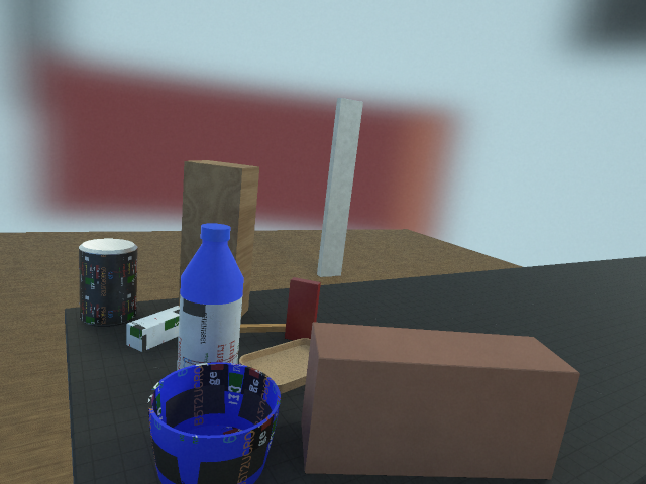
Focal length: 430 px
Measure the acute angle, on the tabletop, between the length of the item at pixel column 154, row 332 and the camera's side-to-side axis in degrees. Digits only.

62

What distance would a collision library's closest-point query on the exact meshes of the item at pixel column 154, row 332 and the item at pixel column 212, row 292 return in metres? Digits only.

0.078

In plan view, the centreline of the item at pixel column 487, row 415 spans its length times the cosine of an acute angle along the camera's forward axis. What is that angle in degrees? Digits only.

83

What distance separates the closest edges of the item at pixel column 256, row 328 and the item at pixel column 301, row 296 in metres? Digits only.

0.012

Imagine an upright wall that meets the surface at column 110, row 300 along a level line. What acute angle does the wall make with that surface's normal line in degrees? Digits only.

90

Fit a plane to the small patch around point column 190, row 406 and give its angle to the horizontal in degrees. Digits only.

81

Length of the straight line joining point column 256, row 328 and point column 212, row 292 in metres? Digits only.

0.214

